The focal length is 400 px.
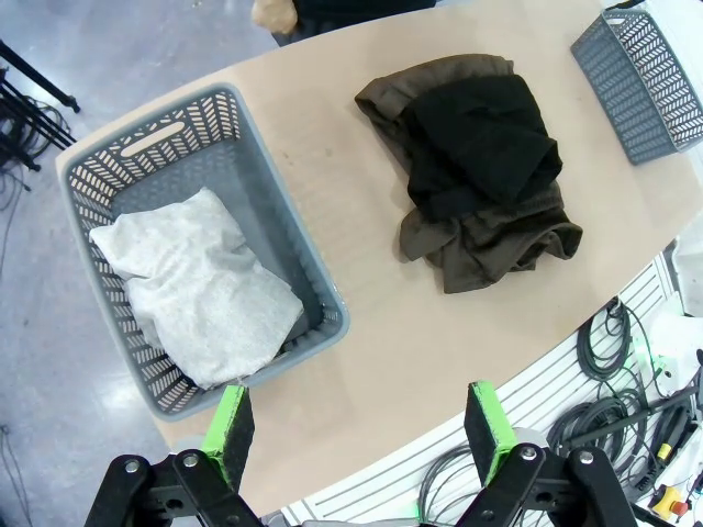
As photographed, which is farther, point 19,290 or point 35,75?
point 19,290

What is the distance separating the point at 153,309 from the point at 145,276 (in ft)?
0.109

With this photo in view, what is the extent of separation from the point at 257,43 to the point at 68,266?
116.5 centimetres

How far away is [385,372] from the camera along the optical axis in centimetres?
51.3

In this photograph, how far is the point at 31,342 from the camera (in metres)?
1.183

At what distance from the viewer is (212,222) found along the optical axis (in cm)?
42.4

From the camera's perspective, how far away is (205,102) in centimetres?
40.1

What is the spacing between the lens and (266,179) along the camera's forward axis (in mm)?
448

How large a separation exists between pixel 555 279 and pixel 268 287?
1.427ft

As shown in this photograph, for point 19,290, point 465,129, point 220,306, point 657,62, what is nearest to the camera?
point 220,306

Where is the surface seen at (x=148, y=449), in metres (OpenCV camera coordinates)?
(-0.742, 0.677, 1.228)

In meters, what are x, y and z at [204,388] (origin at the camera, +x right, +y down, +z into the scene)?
(-0.158, 0.133, 0.400)

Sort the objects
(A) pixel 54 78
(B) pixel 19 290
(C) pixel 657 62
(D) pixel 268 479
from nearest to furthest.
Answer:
(D) pixel 268 479, (C) pixel 657 62, (B) pixel 19 290, (A) pixel 54 78

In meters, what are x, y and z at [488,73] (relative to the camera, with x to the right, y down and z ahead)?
(0.204, -0.285, 0.514)

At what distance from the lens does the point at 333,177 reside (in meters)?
0.526

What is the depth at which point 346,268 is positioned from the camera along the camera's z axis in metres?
0.518

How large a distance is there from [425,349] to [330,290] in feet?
0.669

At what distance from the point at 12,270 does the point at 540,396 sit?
1.828 metres

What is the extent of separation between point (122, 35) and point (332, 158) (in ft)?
5.118

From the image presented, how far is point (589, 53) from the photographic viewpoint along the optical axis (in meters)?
0.594

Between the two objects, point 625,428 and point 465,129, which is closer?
point 465,129

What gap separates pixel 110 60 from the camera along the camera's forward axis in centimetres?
133.3

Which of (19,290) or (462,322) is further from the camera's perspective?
(19,290)
